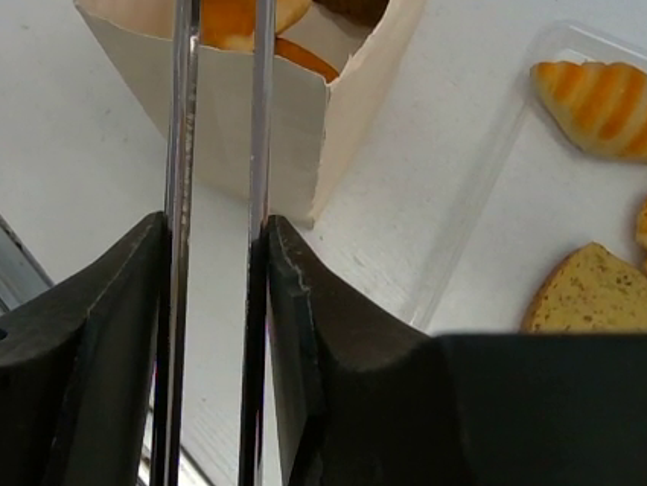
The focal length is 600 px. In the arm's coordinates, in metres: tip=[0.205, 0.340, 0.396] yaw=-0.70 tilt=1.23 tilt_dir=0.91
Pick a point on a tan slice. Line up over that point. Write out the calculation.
Tan slice: pixel (588, 294)
Spot straight below the gripper: (280, 333)
Gap right in the picture ≈ 0.243 m
Gap up in the picture ≈ 0.025 m
Picture right, in the arm's axes = (cos(yaw), sin(yaw)) = (cos(-0.70), sin(-0.70)) = (0.765, -0.644)
Picture up, in the arm's axes = (-sin(yaw), cos(yaw)) = (0.644, 0.765)
Move = gap right × picture right + gap up × picture up = 0.243 × (0.765, -0.644) + 0.025 × (0.644, 0.765) = (0.202, -0.137) m
Goal = tip + move = (0.205, 0.340) + (0.202, -0.137) = (0.407, 0.203) m
Length of the move = √(0.202² + (-0.137)²) = 0.244 m
Lined up before the move (within 0.02 m)? 0.244 ≥ 0.02, so no
